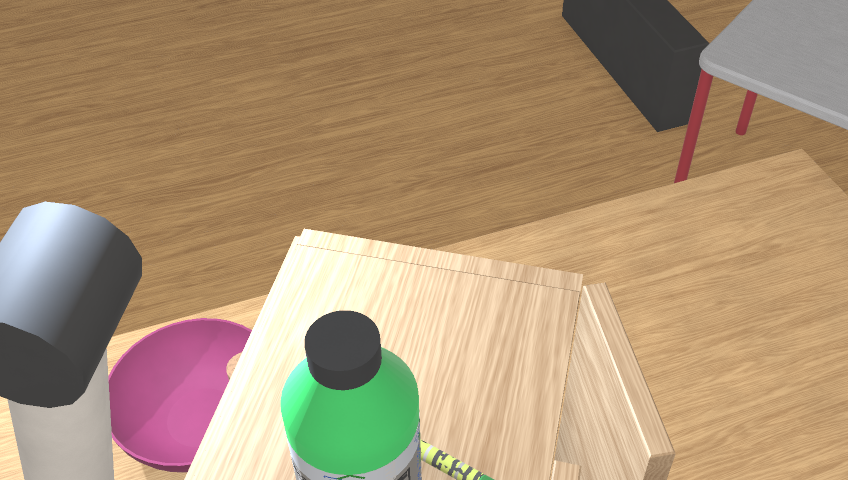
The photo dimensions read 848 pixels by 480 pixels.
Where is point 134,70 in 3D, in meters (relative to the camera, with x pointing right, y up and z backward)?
(-0.857, 0.502, -2.783)

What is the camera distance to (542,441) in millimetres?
489

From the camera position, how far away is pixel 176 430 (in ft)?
3.437

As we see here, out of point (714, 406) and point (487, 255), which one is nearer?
point (714, 406)

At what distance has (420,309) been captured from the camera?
55.1 centimetres

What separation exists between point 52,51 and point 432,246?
4.641 ft

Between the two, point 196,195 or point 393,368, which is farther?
point 196,195

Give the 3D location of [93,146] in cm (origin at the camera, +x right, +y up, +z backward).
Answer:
(-89.6, 25.4, -255.0)

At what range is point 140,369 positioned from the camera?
3.503 ft

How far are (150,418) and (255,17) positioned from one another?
6.972 feet

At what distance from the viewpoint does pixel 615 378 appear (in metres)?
0.523

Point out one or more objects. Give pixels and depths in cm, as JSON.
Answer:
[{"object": "bottle", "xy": [351, 405], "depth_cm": 37.5}]

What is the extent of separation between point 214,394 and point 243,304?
5.41 inches

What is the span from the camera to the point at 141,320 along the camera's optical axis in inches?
83.97

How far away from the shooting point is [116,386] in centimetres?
103.8

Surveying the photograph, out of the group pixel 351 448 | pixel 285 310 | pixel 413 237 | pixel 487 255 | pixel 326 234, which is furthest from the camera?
pixel 413 237

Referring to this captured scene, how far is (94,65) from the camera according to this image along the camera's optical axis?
2803 mm

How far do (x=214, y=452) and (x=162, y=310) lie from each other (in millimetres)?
1736
